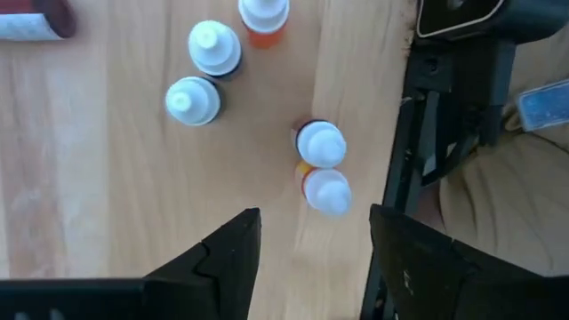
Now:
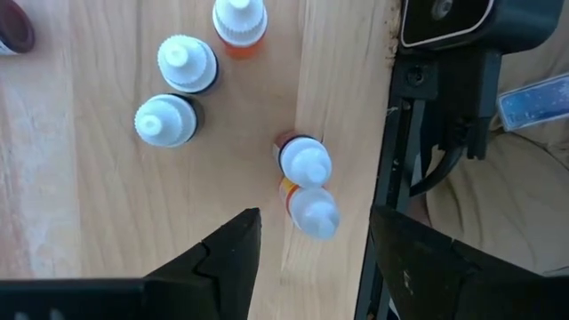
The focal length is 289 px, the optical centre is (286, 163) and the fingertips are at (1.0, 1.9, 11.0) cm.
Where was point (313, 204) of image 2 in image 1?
[327, 183]
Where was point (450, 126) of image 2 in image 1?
[464, 116]
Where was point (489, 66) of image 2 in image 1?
[502, 55]
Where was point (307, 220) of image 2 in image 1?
[321, 198]
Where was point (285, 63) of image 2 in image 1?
[305, 52]
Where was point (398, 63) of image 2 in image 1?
[414, 54]
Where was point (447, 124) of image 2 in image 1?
[461, 115]
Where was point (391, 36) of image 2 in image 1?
[407, 27]
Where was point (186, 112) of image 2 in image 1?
[212, 93]
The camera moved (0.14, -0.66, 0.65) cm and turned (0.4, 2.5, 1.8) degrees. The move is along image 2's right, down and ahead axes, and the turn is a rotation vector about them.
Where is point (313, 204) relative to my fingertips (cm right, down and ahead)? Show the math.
Match in image 1: (327, 183)
Lens distortion: small
With the camera's turn undone = (327, 183) rotated by (-0.4, -2.5, -1.8) degrees = (315, 184)
Shift in y = 184 - 204 = -20 px
Pixels from centre = 184 - 163 = 21 px
Depth = (focal length * move down - pixels from centre * move ahead) / shift = (289 * (-0.66) - 21 * 0.65) / (-20) = (-190.74 - 13.65) / (-20) = -204.39 / (-20) = 10.2 cm
Right of the camera = (x - centre x) * depth / focal length = (313 - 286) * 10.2 / 289 = 1.0 cm
Down from the camera = (y - centre y) * depth / focal length = (204 - 163) * 10.2 / 289 = 1.4 cm
From the fingertips = (right, down, depth) - fingertips = (1.0, 1.4, 10.2) - (1.0, 1.9, 11.0) = (0.0, -0.5, -0.8) cm
Would the fingertips close on that exact spot? yes
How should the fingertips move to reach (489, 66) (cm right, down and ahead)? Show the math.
Match in image 1: (502, 55)
Lens distortion: small
With the camera's turn undone = (502, 55) rotated by (-0.4, -2.5, -1.8) degrees = (479, 54)
Shift in y = 54 - 66 = -12 px
Pixels from centre = 54 - 163 = -109 px
Depth = (focal length * move down - pixels from centre * move ahead) / shift = (289 * (-0.66) - (-109) * 0.65) / (-12) = (-190.74 - (-70.85)) / (-12) = -119.89 / (-12) = 10.0 cm
Right of the camera = (x - centre x) * depth / focal length = (489 - 286) * 10.0 / 289 = 7.0 cm
Down from the camera = (y - centre y) * depth / focal length = (66 - 163) * 10.0 / 289 = -3.4 cm
From the fingertips = (right, down, depth) - fingertips = (7.0, -3.4, 10.0) - (1.0, 1.9, 11.0) = (6.0, -5.3, -1.0) cm
Would the fingertips close on that exact spot? no
